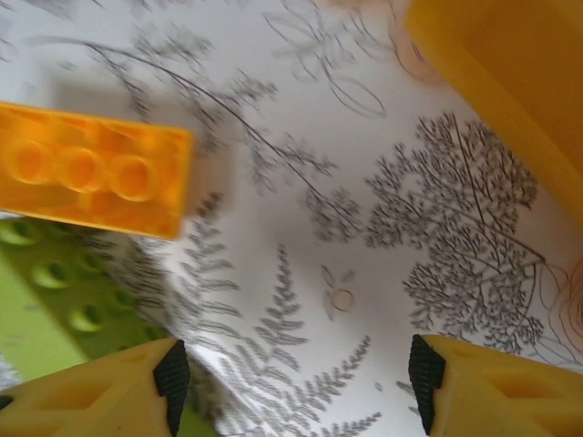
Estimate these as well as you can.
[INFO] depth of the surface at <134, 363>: 7.5 centimeters
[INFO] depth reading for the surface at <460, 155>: 11.6 centimeters
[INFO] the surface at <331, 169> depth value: 11.9 centimeters
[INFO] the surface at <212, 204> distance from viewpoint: 12.2 centimeters
